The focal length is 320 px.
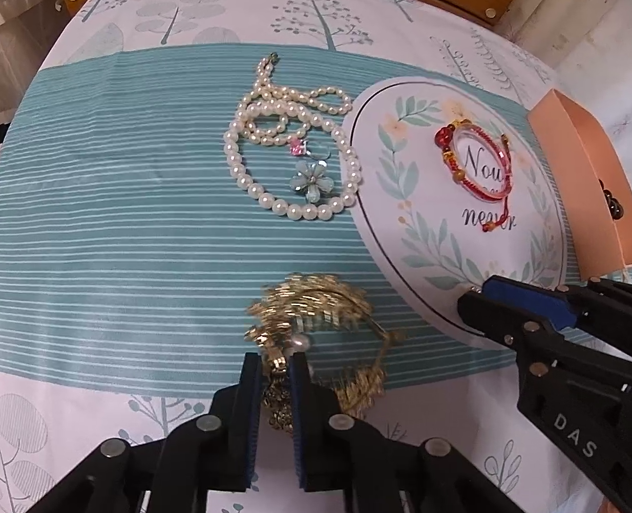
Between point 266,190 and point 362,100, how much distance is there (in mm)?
98

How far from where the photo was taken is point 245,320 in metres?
0.134

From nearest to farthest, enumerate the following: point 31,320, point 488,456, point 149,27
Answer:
point 31,320
point 488,456
point 149,27

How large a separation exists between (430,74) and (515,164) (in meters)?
0.100

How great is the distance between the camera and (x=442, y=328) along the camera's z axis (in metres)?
0.154

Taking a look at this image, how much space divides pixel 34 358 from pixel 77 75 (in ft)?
0.663

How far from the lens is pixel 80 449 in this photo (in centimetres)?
9.7

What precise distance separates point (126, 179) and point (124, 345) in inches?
3.39

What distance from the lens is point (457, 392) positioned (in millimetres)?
146

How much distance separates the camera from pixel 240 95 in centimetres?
17.1

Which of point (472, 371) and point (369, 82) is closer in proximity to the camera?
point (472, 371)

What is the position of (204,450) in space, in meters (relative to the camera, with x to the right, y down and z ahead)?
(-0.026, 0.047, 0.062)

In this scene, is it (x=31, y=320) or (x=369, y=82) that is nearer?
(x=31, y=320)

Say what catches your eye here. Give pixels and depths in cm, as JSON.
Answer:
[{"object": "gold hair comb", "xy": [315, 312], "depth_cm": 13.9}, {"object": "blue flower brooch", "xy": [313, 182], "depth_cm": 14.9}]

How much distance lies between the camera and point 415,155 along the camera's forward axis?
0.185 meters

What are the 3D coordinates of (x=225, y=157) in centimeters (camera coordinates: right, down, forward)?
(-4.7, -5.3, 15.6)

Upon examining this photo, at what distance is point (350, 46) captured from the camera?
0.210 metres

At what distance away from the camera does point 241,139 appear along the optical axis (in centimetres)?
16.2
